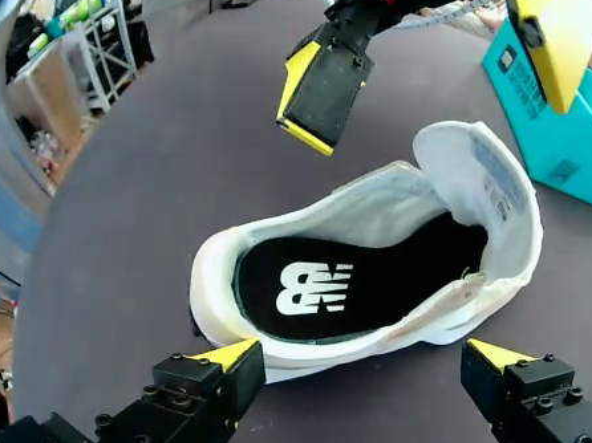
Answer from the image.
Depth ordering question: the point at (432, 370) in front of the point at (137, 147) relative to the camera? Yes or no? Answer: Yes
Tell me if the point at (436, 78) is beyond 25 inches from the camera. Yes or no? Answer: No
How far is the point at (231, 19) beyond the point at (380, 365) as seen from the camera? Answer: Estimated 12.5 inches.
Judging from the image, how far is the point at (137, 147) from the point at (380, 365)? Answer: Roughly 13.9 inches in a straight line.
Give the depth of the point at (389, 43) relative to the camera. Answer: Looks like 17.5 inches.
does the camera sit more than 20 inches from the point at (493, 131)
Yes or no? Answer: No
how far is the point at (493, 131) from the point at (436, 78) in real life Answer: Around 5.4 inches.
